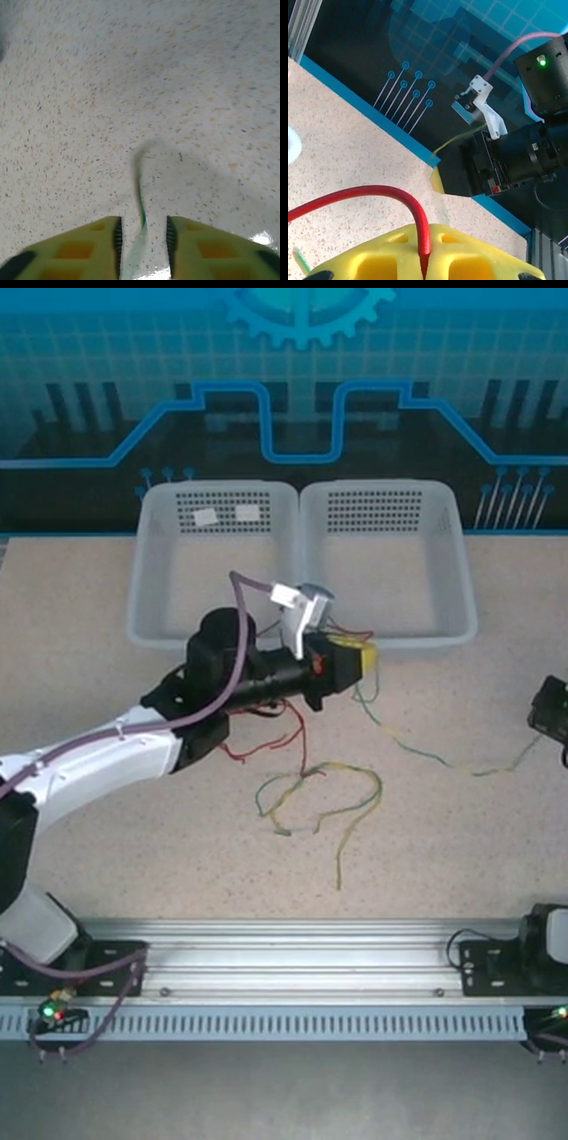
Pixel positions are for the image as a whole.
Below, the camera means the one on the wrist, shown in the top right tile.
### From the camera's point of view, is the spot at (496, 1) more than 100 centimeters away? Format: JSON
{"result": false}

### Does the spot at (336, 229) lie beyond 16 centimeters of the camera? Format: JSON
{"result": true}

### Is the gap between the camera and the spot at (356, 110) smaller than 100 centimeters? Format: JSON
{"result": true}

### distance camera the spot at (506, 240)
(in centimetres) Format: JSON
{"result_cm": 57.3}

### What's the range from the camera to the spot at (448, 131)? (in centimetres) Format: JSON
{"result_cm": 66.1}

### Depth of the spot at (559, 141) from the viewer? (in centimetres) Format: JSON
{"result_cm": 28.2}

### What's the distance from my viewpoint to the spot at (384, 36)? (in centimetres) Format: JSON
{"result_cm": 63.3}

